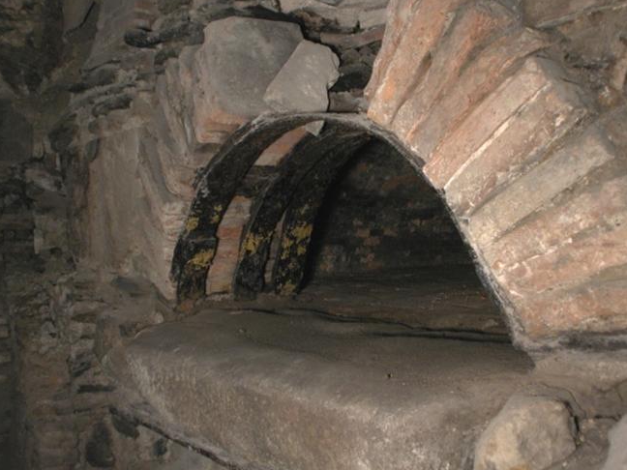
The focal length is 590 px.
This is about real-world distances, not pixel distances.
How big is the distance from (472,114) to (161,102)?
1449 mm

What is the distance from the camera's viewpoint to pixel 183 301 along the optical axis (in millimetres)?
2506

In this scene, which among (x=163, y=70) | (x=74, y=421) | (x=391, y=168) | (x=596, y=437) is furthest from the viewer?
(x=391, y=168)

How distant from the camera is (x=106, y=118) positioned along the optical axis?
266cm

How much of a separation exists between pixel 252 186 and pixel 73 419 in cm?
157

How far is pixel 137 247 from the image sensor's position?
2.63 metres

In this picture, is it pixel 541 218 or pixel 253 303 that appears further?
pixel 253 303

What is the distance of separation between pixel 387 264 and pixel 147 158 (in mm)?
1828

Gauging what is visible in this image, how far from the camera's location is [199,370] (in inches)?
75.7

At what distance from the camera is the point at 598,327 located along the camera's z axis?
120 cm

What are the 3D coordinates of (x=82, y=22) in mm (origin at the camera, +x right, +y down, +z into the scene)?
(-1204, -1108, 3076)

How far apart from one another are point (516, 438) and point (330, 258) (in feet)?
7.70

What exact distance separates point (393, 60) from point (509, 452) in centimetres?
91

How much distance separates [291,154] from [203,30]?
1.77 feet

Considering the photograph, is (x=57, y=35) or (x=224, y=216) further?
(x=57, y=35)

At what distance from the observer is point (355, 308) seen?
260 cm

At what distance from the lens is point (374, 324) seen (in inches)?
85.3

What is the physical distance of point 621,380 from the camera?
120 centimetres

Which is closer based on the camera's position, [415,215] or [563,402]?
[563,402]

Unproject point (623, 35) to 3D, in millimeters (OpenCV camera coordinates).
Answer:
(560, -361, 1070)

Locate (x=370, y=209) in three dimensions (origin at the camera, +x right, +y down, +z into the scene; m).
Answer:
(0.35, -0.16, 3.64)

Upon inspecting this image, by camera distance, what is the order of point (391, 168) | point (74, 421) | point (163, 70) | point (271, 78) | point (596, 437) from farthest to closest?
point (391, 168), point (74, 421), point (163, 70), point (271, 78), point (596, 437)

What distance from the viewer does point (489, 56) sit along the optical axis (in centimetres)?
122
